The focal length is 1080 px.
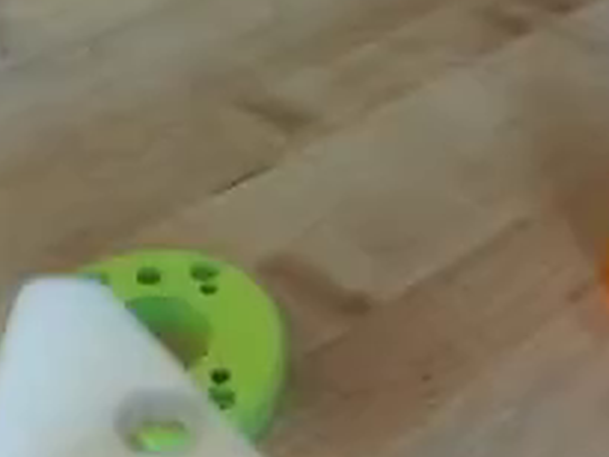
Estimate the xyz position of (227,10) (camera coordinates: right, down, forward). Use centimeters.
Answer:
(-4.1, -11.7, 57.4)

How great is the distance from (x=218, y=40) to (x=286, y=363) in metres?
0.23

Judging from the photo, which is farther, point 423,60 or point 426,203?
point 423,60

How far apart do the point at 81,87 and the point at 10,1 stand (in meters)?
0.09

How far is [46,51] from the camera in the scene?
538 millimetres

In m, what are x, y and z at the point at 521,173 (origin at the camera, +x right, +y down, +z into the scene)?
(0.095, -0.024, 0.476)

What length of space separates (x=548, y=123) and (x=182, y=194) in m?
0.18

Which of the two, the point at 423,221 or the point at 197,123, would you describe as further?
the point at 197,123

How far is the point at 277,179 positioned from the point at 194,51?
11.1 cm

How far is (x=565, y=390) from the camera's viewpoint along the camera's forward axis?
0.39 metres

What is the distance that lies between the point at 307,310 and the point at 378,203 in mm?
70

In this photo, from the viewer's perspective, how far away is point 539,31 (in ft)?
1.86

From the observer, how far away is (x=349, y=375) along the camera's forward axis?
1.267ft

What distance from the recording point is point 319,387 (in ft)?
1.25

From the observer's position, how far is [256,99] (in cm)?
51.2

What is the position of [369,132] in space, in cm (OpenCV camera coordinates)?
(3.0, -4.5, 49.5)

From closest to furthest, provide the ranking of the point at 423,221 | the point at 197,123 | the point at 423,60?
the point at 423,221 → the point at 197,123 → the point at 423,60

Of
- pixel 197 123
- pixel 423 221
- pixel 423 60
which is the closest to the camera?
pixel 423 221

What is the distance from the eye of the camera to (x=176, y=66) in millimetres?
530

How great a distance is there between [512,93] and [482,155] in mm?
56

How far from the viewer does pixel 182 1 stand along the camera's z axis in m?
0.58

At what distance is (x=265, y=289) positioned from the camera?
41.7cm

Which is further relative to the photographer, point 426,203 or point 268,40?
point 268,40
